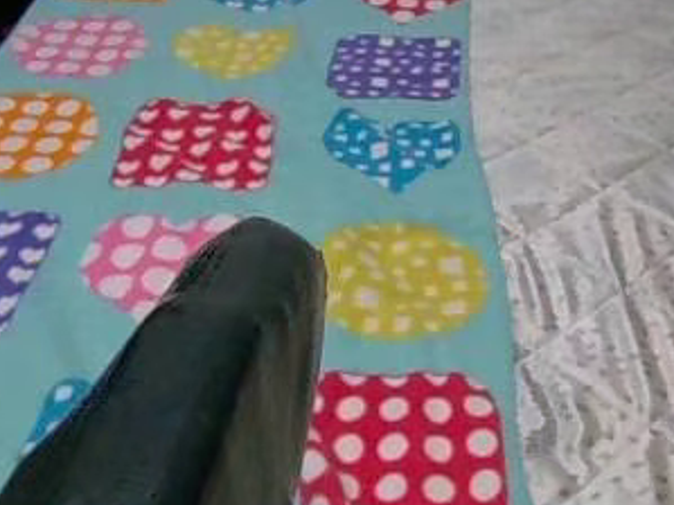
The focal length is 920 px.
Does the spot at pixel x=71, y=179 appear closer to the camera than the spot at pixel x=249, y=12 in this picture? (yes/no)
yes
depth check: the spot at pixel x=560, y=170 beyond the spot at pixel x=111, y=420? (yes/no)
yes
Which has the lower depth value, the spot at pixel x=497, y=325 or the spot at pixel x=506, y=48?
the spot at pixel x=497, y=325
